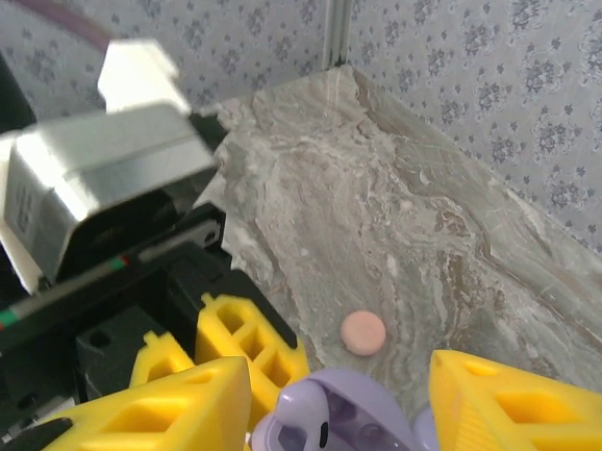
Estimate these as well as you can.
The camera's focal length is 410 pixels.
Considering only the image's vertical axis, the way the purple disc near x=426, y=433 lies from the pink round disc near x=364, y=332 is down.
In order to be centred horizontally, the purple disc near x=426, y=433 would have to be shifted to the left.
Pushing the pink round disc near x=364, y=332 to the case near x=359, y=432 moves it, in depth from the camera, closer
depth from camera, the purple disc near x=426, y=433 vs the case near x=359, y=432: farther
